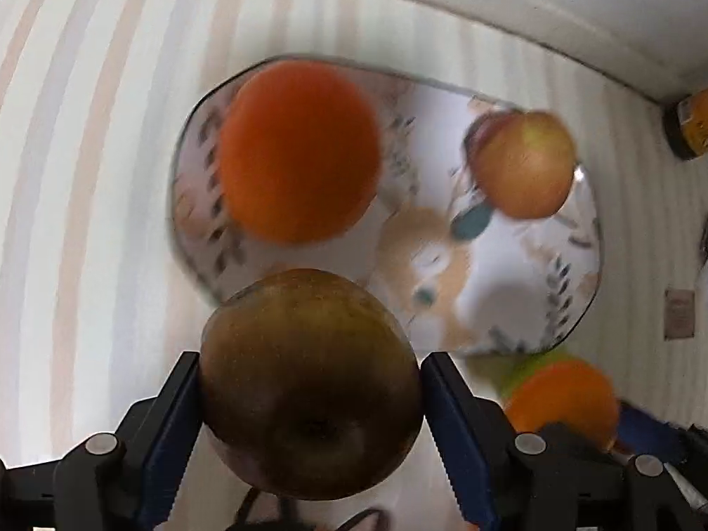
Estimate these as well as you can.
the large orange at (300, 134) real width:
0.069 m
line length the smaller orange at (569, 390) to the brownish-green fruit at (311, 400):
0.121 m
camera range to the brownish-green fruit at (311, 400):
0.096 m
